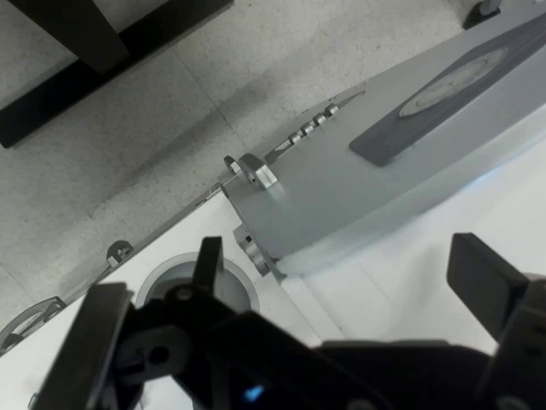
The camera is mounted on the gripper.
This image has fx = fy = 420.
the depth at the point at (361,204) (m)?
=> 0.157 meters
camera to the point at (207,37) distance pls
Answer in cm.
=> 96.0 centimeters
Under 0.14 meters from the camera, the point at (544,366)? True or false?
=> True
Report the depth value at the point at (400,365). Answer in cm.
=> 9.1 centimeters
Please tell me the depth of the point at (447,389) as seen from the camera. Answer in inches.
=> 3.3 inches
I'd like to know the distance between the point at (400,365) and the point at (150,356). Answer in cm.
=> 6.3 centimeters
